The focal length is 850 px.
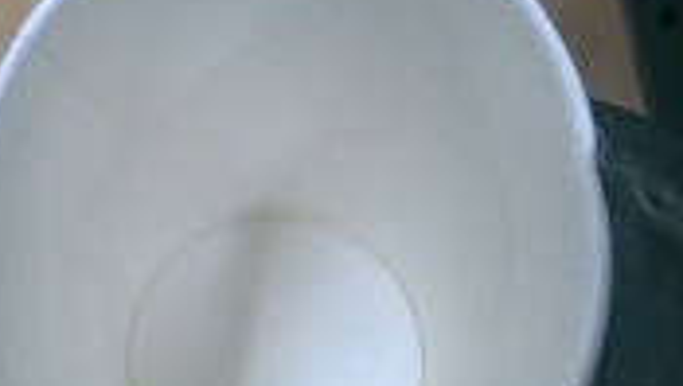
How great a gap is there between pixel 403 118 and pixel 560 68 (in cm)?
2.5

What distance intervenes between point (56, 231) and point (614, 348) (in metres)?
0.065

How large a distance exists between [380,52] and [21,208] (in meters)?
0.049

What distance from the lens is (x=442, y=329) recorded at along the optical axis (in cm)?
12.2

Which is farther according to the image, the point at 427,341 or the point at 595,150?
the point at 427,341

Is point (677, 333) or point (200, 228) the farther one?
point (200, 228)

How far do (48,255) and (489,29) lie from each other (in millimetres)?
59

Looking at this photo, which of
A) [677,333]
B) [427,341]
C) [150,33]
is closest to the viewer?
[677,333]

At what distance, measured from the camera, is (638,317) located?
89 millimetres

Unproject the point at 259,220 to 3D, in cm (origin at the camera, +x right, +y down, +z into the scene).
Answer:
(-1.4, 0.4, 13.9)

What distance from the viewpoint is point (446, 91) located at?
10.9cm

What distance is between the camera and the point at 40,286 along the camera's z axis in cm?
9.9

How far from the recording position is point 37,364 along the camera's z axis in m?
0.095

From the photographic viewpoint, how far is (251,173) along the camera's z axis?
5.17 inches

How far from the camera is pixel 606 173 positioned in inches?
3.69

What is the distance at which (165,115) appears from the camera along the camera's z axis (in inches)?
4.55

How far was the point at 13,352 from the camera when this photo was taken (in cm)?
9.0

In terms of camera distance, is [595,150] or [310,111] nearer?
[595,150]

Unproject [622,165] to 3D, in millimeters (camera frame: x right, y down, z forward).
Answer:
(28, -3, 92)

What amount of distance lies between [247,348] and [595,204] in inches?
2.27

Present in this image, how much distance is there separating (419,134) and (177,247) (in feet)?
0.145

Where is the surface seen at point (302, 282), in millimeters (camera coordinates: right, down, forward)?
(-7, 14, 135)

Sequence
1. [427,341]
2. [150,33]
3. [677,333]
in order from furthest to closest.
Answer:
[427,341]
[150,33]
[677,333]
